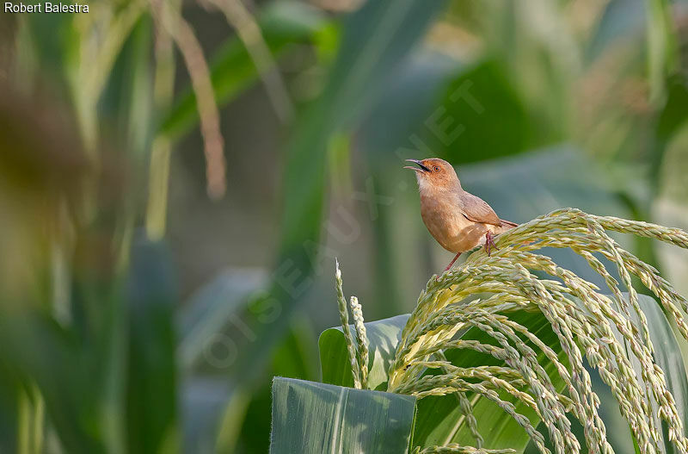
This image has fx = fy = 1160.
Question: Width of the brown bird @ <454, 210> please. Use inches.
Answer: approx. 1.6in

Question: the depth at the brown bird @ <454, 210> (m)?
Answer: approx. 0.810m

